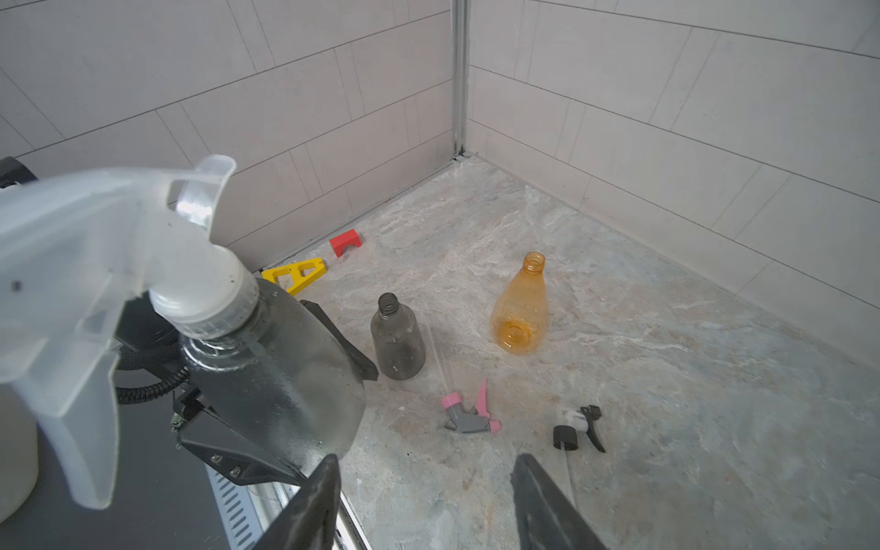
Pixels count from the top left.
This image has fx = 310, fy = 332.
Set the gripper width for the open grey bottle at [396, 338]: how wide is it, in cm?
7.0 cm

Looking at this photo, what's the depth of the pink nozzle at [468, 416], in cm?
45.8 cm

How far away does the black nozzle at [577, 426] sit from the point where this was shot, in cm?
44.3 cm

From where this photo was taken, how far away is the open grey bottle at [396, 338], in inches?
17.4 in

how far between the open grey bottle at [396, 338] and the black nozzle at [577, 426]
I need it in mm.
287 mm

